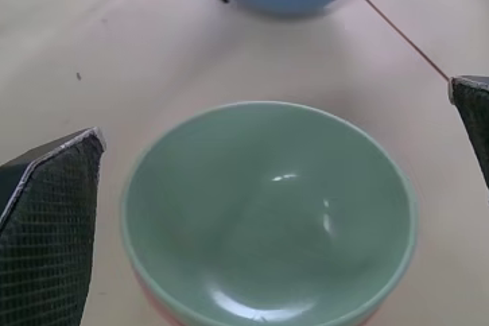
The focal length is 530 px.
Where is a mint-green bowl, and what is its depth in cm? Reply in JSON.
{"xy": [268, 218], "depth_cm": 26.9}
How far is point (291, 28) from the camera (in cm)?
38.5
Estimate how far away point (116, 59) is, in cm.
35.9
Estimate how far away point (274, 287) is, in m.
0.250
